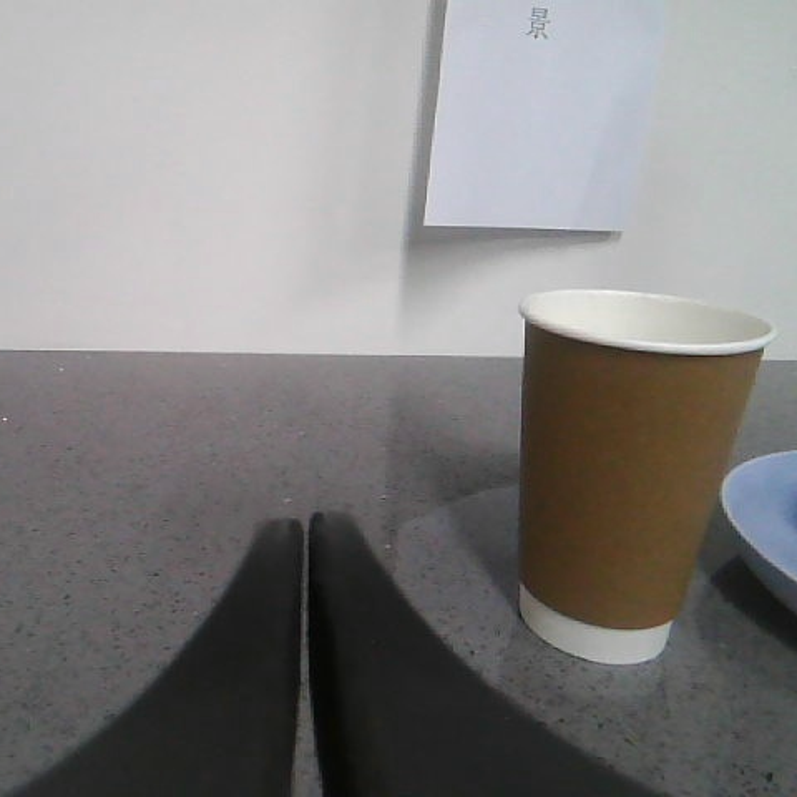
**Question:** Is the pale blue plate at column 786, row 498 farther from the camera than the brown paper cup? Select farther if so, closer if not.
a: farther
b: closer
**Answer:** a: farther

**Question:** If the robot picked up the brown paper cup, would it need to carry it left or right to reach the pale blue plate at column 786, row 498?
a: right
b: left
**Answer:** a: right

